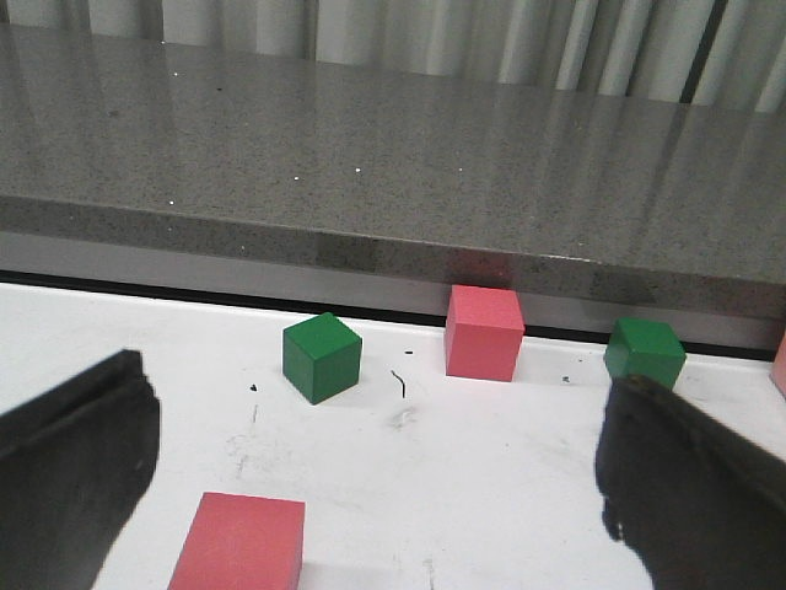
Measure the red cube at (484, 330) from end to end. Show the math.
True span ≈ 7.9 cm
Edge pixels: (480, 377), (489, 289)
Span in pixels = √((489 - 480)² + (377 - 289)²) = 88 px
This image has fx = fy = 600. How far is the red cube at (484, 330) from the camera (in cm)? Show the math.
Depth = focal length · true span / span in pixels = 600 · 7.9 / 88 = 53.9 cm
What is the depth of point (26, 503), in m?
0.07
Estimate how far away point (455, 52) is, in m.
1.09
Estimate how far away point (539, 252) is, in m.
0.55
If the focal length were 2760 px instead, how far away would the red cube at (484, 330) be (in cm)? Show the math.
Depth = focal length · true span / span in pixels = 2760 · 7.9 / 88 = 247.8 cm
